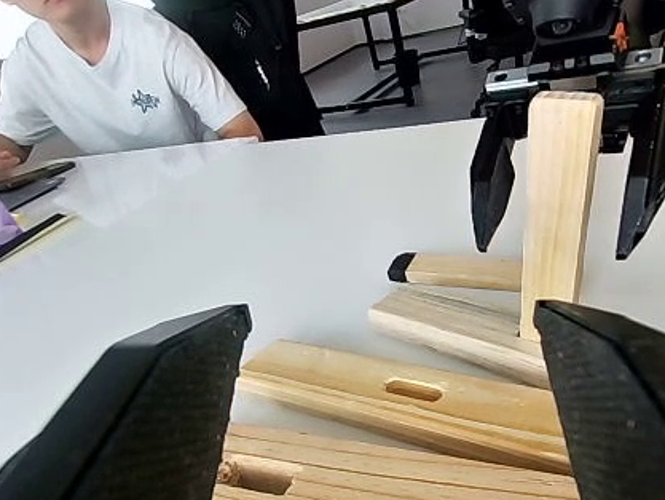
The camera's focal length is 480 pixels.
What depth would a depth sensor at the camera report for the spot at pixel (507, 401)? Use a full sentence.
The distance from the camera to the spot at pixel (507, 401) comes out to 20.8 cm.
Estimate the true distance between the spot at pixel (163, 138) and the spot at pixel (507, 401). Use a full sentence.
The spot at pixel (507, 401) lies at a distance from the spot at pixel (163, 138) of about 108.4 cm.
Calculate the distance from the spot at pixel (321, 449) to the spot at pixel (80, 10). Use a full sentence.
Measured in 3D, the distance from the spot at pixel (321, 449) to the spot at pixel (80, 10) is 107.3 cm.
